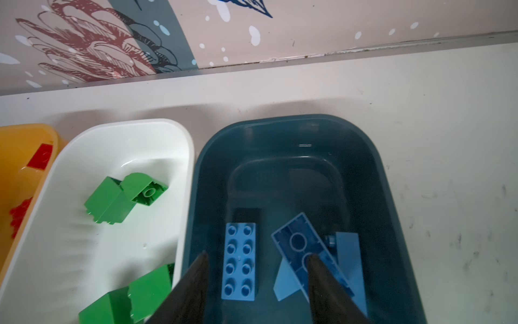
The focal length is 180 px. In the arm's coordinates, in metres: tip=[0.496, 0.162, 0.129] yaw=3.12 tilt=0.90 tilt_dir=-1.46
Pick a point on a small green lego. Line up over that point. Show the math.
Small green lego: at (143, 189)
Spot straight below the gripper: (273, 254)
Error right in the image ≈ -0.143 m
Error up in the image ≈ 0.063 m
Image right, in the arm's axes = (cos(yaw), sin(yaw)) = (cos(3.12), sin(3.12)) = (-1.000, 0.022)
Image up, in the arm's axes = (-sin(yaw), cos(yaw)) = (-0.022, -1.000)
Move = error right * image right + error up * image up = -0.143 * (-1.000, 0.022) + 0.063 * (-0.022, -1.000) = (0.142, -0.066) m
New position = tip + move = (0.496, 0.162) + (0.142, -0.066) = (0.638, 0.096) m
Length of the move = sqrt(0.142^2 + (-0.066)^2) = 0.157 m
Lined up before moving (within 0.02 m)? 0.157 >= 0.02, so no
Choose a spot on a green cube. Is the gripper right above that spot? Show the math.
Green cube: at (108, 205)
Spot straight below the gripper: (273, 254)
Error right in the image ≈ -0.180 m
Error up in the image ≈ 0.047 m
Image right, in the arm's axes = (cos(yaw), sin(yaw)) = (cos(3.12), sin(3.12)) = (-1.000, 0.022)
Image up, in the arm's axes = (-sin(yaw), cos(yaw)) = (-0.022, -1.000)
Move = error right * image right + error up * image up = -0.180 * (-1.000, 0.022) + 0.047 * (-0.022, -1.000) = (0.179, -0.051) m
New position = tip + move = (0.496, 0.162) + (0.179, -0.051) = (0.675, 0.111) m
Length of the move = sqrt(0.179^2 + (-0.051)^2) = 0.186 m
Lined up (within 0.02 m)? 0.186 >= 0.02, so no
